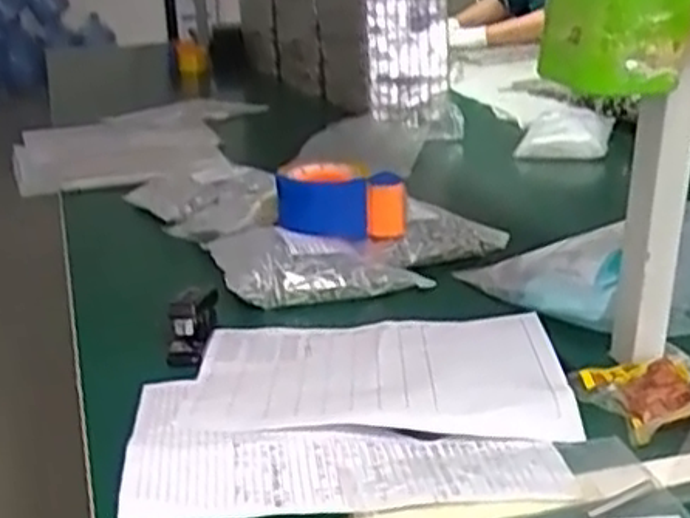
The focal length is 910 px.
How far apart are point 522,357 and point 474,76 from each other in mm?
1873

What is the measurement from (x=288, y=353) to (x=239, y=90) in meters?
1.969

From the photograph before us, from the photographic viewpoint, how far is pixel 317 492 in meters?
0.584

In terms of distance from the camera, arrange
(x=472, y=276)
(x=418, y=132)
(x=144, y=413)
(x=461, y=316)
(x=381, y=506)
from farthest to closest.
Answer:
(x=418, y=132)
(x=472, y=276)
(x=461, y=316)
(x=144, y=413)
(x=381, y=506)

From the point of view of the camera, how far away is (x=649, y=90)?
66.1 cm

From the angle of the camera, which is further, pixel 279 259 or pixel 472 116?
pixel 472 116

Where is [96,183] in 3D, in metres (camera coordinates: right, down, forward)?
(-0.371, -0.113, 1.347)

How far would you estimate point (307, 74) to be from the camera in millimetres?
2231

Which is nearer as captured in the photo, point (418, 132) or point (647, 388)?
point (647, 388)

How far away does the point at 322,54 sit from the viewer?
2.099m

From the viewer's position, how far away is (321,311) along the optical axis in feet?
2.950

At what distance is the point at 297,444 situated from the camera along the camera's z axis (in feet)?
2.079

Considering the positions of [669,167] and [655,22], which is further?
[669,167]

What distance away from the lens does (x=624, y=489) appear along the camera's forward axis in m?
0.593

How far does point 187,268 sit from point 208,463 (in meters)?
0.495

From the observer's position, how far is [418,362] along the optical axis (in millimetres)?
759

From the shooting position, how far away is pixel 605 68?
2.077 ft

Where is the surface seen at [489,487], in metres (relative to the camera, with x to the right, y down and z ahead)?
(0.094, 0.150, 0.596)

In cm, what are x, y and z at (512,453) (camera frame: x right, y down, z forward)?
(11.6, 13.5, 63.2)

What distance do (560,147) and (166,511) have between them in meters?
1.059

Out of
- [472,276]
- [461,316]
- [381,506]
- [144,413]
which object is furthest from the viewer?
[472,276]

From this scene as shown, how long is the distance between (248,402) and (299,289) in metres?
0.226

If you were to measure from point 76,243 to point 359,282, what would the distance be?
21.07 inches
